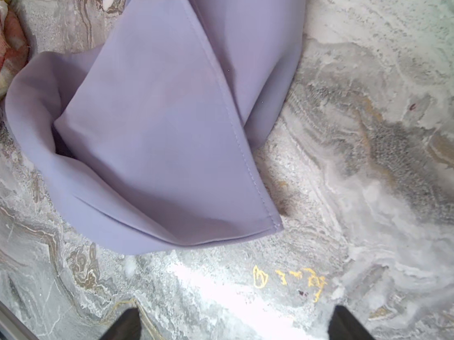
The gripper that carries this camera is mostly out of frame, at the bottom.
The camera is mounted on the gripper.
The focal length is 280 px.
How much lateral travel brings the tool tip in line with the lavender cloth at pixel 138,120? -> 8.0 cm to the left
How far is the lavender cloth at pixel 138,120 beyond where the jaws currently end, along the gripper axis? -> 16.3 cm
